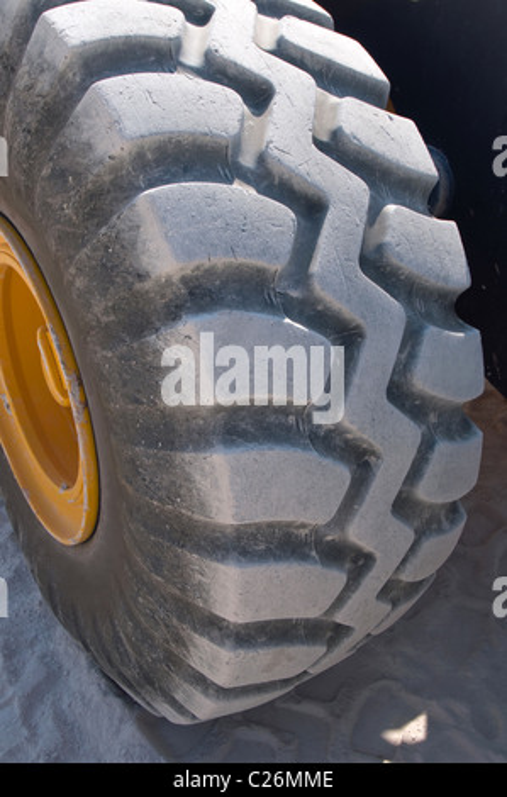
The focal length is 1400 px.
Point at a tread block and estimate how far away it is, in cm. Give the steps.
Location: (333, 61)
Edges: (280, 29), (387, 95)
Span in the image = √((387 − 280)² + (95 − 29)²) = 126 px
Real span ≈ 20.0 cm
Distance = focal length × real span / span in the image = 1400 × 20.0 / 126 = 222.2 cm
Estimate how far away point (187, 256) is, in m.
2.012
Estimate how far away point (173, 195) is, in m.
2.020
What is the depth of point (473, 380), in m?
2.253
